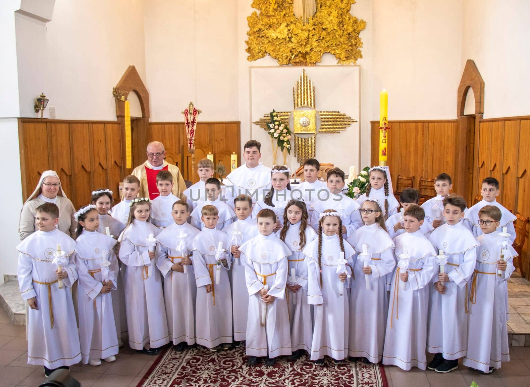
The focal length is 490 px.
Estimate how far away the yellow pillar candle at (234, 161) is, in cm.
870.3
